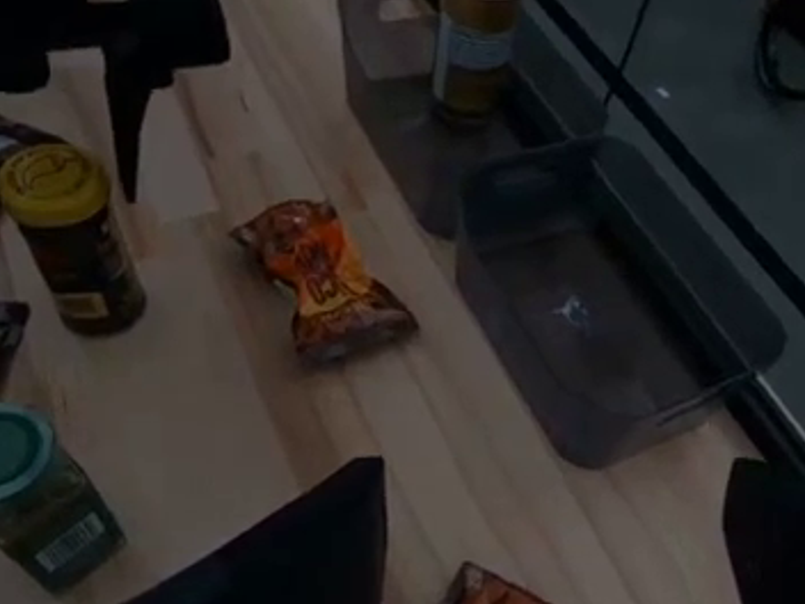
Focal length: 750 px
Q: Would the gripper, opening to 6.5 cm, be wide enough for the yellow-lidded jar @ 49,177? Answer yes or no.
A: yes
Q: From what you can see on screen, is the green-lidded jar @ 3,472 up or down from the yellow-lidded jar @ 49,177?
A: down
